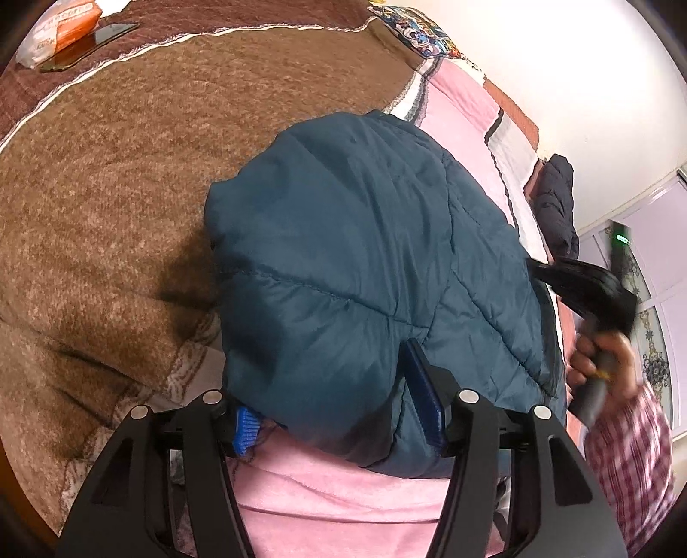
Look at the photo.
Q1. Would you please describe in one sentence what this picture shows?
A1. A puffy, quilted dark teal item lies on brown and pink fabric in front of a black two-jawed gripper, while a hand at the right holds a dark device with a small green light.

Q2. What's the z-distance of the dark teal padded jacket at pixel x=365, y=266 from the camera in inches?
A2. 4.3 inches

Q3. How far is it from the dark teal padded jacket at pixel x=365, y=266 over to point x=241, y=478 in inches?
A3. 5.3 inches

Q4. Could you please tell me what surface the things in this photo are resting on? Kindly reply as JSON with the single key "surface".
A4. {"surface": "soft blankets or fabric covers"}

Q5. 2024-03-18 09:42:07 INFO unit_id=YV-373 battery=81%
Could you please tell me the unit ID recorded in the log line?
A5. YV-373

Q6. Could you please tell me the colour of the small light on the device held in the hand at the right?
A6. Green

